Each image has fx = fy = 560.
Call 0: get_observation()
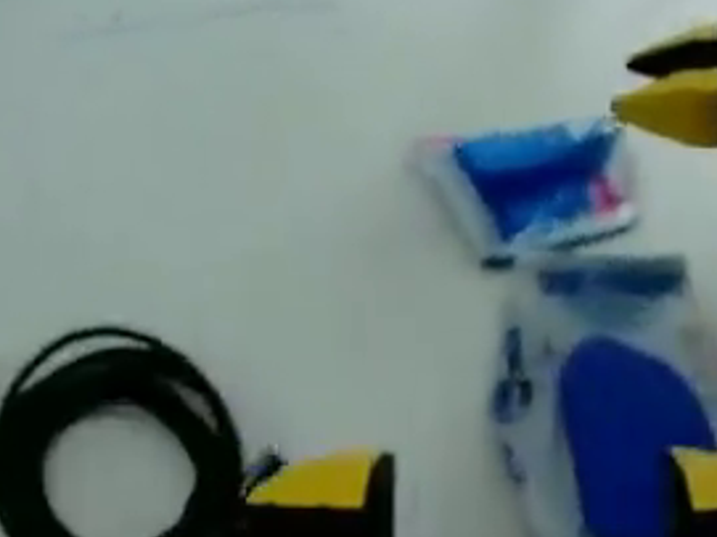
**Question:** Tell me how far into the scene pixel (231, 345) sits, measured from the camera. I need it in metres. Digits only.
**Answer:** 0.252

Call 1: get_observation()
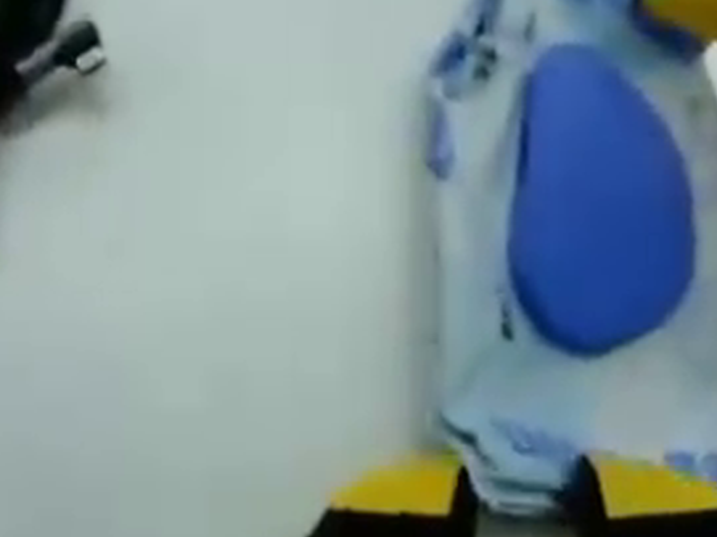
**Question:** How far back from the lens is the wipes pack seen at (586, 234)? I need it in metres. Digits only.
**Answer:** 0.151

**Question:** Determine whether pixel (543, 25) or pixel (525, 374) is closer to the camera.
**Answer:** pixel (525, 374)

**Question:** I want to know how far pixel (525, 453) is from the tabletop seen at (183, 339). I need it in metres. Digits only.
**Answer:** 0.083

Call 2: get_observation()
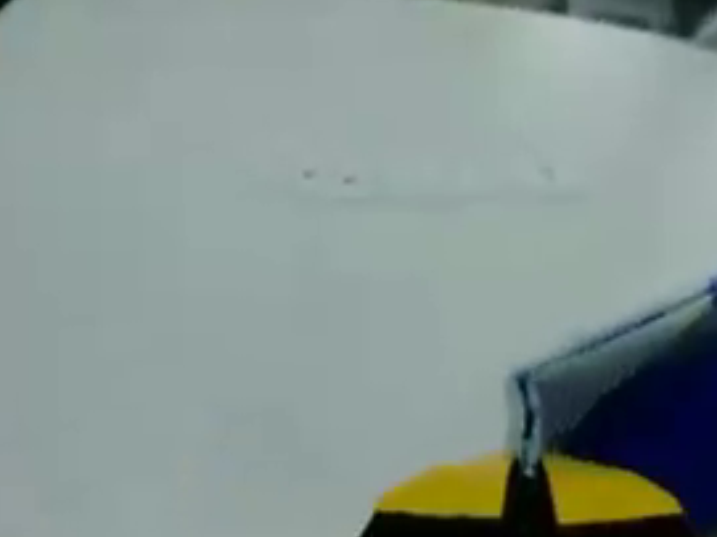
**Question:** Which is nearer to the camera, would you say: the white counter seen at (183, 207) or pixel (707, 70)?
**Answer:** white counter seen at (183, 207)

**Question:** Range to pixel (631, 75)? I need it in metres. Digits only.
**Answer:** 0.778

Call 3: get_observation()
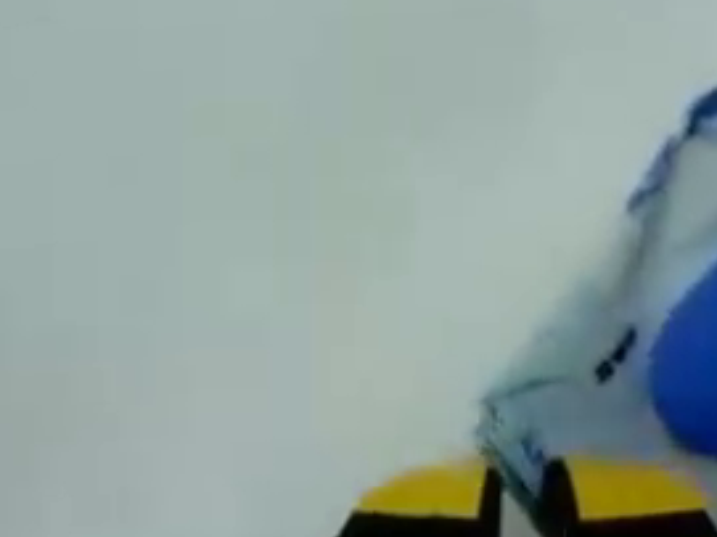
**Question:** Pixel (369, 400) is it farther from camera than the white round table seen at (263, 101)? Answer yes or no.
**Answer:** no

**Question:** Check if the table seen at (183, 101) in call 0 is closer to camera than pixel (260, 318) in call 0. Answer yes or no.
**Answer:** no

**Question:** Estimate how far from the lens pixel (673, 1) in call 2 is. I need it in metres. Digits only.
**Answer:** 2.032

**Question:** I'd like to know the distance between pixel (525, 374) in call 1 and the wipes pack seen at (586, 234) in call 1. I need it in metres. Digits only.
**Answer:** 0.046

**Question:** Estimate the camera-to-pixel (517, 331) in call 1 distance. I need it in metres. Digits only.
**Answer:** 0.141

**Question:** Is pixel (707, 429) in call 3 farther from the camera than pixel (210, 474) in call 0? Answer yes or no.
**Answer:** no

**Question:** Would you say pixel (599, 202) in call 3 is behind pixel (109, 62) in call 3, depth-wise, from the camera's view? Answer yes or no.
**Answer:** no

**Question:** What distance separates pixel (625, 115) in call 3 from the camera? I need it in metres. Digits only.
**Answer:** 0.148

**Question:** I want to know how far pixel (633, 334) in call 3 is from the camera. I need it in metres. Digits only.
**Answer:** 0.128

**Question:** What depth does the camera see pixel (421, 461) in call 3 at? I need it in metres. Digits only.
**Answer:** 0.156

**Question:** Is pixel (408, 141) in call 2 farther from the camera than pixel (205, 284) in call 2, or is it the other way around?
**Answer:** pixel (408, 141) in call 2

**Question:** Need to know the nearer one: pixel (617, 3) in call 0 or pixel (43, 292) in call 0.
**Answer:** pixel (43, 292) in call 0

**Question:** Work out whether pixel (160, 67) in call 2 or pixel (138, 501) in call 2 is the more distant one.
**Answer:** pixel (160, 67) in call 2

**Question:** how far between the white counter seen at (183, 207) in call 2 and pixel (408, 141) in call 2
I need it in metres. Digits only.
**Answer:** 0.225

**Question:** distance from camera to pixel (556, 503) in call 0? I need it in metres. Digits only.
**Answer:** 0.210

